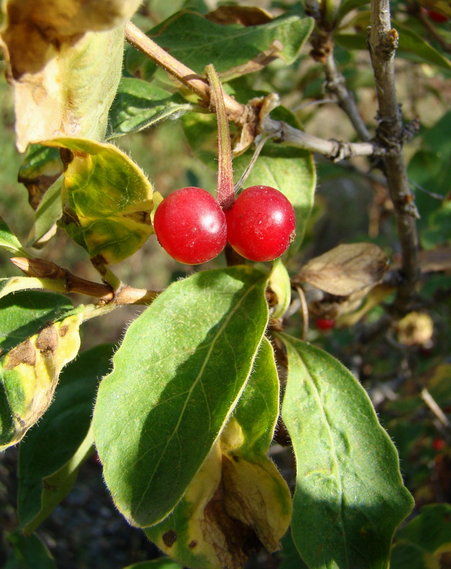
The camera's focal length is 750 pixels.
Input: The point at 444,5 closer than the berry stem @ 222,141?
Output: No.
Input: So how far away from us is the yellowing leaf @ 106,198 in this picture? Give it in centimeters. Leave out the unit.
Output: 8.1
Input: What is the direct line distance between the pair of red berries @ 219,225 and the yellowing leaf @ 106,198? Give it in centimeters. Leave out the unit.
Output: 1.3
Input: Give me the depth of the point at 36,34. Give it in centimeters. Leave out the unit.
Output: 6.5
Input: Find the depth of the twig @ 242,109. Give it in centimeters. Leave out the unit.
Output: 8.9
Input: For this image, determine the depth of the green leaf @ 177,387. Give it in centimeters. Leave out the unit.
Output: 8.4
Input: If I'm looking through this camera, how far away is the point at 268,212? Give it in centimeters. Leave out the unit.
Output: 7.8
